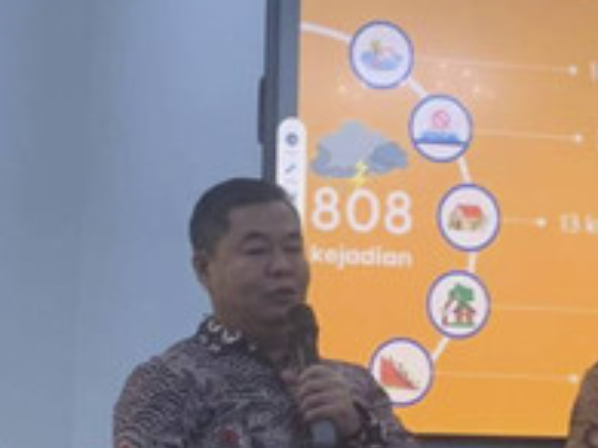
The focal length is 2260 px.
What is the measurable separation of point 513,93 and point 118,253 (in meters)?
0.96

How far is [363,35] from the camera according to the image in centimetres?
435

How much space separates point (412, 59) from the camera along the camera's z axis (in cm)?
438

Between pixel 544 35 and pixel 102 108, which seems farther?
pixel 102 108

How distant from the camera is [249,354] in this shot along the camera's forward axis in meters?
3.59

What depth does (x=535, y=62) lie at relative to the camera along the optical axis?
448 cm

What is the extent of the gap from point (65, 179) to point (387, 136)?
147 centimetres

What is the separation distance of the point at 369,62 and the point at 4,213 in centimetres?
146

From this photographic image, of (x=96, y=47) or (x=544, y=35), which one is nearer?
(x=544, y=35)

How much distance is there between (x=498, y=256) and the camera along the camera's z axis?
4407 mm

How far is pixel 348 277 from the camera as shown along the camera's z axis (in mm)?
4315

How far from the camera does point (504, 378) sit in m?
4.40

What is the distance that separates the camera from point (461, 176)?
4404 mm

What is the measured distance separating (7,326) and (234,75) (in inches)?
38.7

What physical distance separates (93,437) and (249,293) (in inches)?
58.5

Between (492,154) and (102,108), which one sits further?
(102,108)

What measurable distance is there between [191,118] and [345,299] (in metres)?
0.75

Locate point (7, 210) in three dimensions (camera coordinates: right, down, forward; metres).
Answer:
(-0.71, -0.03, 5.52)

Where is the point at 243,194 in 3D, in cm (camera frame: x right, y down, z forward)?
(-9, -5, 364)

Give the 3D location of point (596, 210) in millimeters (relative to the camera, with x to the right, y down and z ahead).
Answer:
(592, -28, 4492)

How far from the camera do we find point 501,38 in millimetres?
4461
